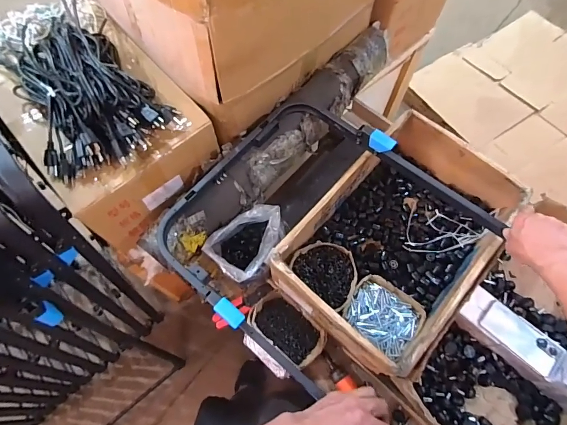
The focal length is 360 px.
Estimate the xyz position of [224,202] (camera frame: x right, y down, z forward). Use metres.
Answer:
(-0.133, -0.023, 0.810)

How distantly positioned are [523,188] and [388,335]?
452 millimetres

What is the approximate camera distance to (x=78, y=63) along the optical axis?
724 mm

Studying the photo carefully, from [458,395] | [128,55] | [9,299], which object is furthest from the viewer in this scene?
[128,55]

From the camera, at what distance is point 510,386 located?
79.6 cm

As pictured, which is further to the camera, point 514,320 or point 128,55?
point 128,55

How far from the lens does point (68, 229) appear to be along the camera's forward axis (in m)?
0.727

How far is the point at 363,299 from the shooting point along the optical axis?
0.818 m

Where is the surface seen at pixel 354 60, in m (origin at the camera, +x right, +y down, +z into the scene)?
(0.187, -0.402, 0.947)

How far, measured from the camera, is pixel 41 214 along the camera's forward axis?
666 millimetres

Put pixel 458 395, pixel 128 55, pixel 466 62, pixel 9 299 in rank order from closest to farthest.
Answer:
pixel 9 299
pixel 458 395
pixel 128 55
pixel 466 62

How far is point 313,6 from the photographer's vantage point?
0.737 metres

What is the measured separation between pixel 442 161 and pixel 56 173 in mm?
899

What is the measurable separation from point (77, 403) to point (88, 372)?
0.150 meters

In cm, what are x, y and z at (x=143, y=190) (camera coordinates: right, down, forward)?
(-31.2, -4.9, 79.6)

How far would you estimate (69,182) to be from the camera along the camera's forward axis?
2.357 ft

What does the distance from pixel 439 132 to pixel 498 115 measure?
131.2 cm

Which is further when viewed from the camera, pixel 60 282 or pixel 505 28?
pixel 505 28

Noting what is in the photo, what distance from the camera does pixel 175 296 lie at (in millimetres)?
1455

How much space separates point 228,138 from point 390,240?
48.6 centimetres

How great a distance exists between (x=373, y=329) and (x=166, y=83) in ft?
2.383

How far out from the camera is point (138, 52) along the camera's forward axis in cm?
87.4

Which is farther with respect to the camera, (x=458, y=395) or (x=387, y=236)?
(x=387, y=236)
